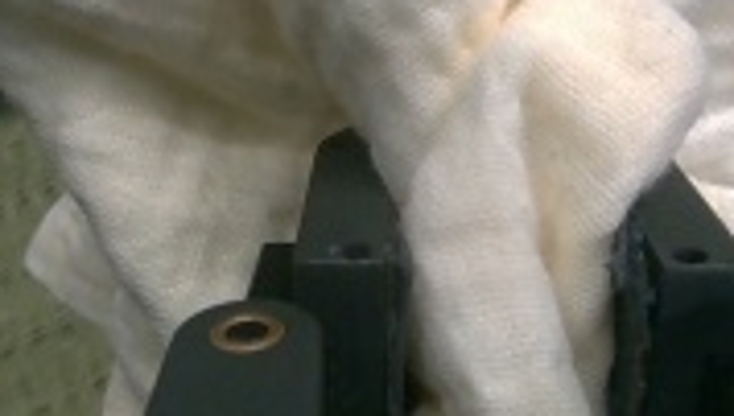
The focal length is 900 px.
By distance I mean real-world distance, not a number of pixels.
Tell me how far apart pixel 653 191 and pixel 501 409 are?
28mm

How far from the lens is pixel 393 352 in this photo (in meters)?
0.084

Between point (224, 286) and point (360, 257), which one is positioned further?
point (224, 286)

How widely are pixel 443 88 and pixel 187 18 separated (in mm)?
30

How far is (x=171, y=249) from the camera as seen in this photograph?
4.29 inches

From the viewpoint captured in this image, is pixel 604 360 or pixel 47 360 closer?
pixel 604 360

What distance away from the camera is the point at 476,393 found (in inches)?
3.35

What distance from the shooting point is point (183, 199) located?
11.0cm

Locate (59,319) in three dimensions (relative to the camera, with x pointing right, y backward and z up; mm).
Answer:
(-114, -342, -42)

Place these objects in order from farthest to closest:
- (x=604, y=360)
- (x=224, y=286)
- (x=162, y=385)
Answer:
(x=224, y=286)
(x=604, y=360)
(x=162, y=385)

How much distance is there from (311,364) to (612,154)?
0.125 ft

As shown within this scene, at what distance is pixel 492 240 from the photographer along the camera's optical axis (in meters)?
0.087

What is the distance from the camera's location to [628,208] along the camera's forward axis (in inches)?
3.54

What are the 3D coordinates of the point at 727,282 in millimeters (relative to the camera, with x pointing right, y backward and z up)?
(33, -79, -7)

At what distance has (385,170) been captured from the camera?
9.6 centimetres

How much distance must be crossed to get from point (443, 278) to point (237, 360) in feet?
0.078

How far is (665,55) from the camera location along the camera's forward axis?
0.091 metres

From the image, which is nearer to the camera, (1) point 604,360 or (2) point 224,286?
(1) point 604,360

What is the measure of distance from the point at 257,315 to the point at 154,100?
0.137ft

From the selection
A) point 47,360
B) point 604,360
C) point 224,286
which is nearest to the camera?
point 604,360

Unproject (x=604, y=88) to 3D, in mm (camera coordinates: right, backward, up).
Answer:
(24, -89, 12)

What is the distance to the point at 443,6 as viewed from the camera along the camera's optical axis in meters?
0.090

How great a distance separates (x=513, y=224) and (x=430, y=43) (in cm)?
2.0
